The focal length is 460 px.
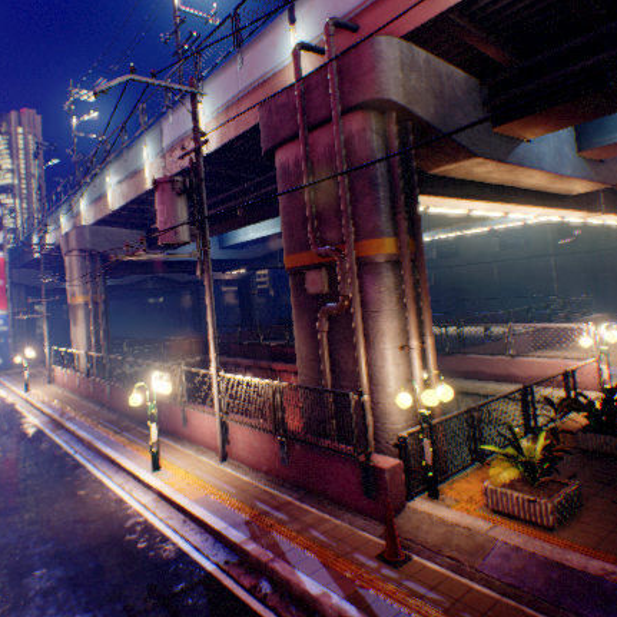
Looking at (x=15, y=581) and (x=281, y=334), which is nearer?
(x=15, y=581)

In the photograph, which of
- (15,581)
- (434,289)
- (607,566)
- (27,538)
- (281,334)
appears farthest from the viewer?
(434,289)

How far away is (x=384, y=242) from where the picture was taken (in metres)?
9.85

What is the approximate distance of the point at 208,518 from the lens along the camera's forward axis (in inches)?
347

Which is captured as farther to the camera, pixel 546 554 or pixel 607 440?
pixel 607 440

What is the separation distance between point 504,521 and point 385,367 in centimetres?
328

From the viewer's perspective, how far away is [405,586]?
6780 millimetres

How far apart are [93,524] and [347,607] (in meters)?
5.60

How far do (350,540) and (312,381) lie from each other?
421cm

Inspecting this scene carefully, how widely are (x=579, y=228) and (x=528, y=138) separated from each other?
3970 centimetres

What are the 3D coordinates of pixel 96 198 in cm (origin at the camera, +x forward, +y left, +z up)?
(2470, 1231, 642)

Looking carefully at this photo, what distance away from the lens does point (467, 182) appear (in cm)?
1398

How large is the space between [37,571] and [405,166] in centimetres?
1045

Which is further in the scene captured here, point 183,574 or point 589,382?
point 589,382

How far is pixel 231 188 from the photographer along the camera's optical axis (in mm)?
20048

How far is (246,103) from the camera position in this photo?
45.0 feet

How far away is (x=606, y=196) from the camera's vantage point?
71.4 ft

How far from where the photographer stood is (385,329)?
10.00 m

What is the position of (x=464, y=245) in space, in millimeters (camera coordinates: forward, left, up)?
(53741, -17056, 7353)

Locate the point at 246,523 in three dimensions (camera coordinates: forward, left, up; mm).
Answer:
(8607, 1186, -3873)

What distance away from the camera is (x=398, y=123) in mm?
10228

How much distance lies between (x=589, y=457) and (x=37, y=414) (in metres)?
19.6

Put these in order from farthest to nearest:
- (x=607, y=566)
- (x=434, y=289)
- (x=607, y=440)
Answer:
(x=434, y=289), (x=607, y=440), (x=607, y=566)
